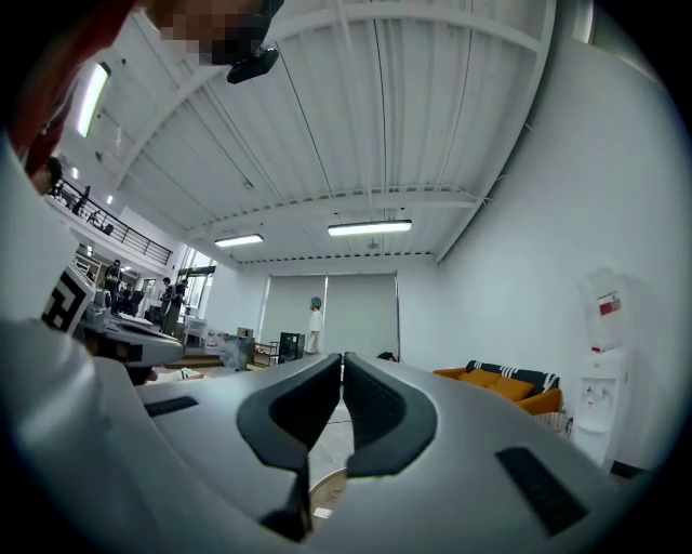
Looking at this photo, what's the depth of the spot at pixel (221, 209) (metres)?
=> 2.186 metres
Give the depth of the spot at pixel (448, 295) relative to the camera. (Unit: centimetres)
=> 308.8 centimetres
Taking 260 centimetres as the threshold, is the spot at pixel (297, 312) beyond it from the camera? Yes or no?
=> yes
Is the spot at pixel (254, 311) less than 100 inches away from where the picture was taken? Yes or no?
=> no
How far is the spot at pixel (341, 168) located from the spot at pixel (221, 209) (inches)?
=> 82.2 inches
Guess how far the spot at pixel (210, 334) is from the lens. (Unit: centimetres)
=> 318.9 centimetres
